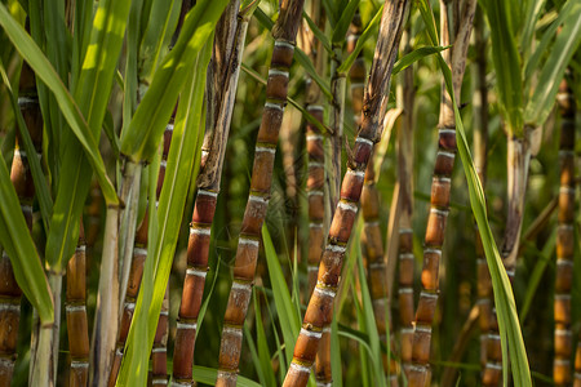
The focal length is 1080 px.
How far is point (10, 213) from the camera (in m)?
1.488
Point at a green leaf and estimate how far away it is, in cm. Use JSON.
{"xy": [282, 297], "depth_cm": 184.8}
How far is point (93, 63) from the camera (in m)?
1.499
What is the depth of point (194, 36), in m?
1.489
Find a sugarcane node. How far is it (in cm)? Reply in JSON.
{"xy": [230, 350], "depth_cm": 173.2}
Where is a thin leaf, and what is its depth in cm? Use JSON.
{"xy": [362, 41], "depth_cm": 176.4}
